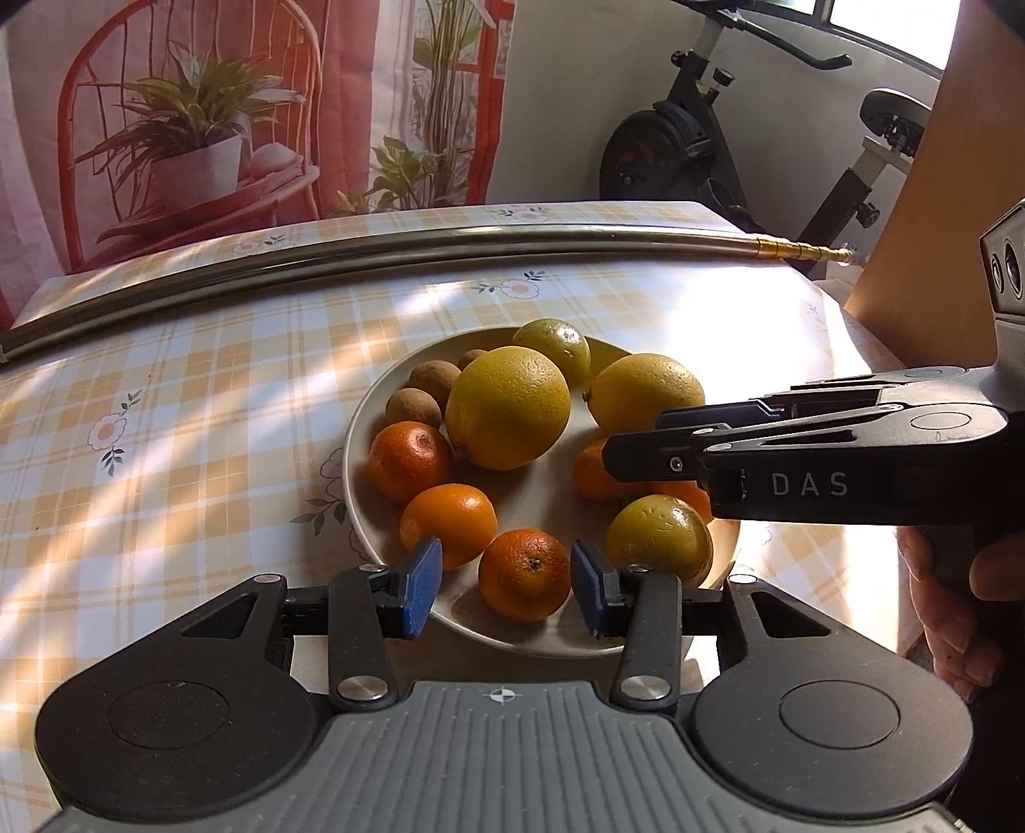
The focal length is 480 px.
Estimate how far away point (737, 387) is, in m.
0.324
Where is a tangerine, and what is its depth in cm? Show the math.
Pixel: (526, 574)
Endpoints: (524, 528), (524, 622)
Size in the image = 622 - 528 = 94 px
Real size ~ 3.2 cm
Distance from the camera = focal length * real size / size in the image = 480 * 3.2 / 94 = 16.3 cm
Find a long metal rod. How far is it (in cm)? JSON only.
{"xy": [385, 250], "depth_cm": 35.5}
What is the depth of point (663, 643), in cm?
7.2
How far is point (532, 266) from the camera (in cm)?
40.2
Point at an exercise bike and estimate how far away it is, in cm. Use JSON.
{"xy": [673, 148], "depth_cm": 106.7}
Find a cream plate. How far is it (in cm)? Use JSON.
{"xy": [359, 449], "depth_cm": 21.8}
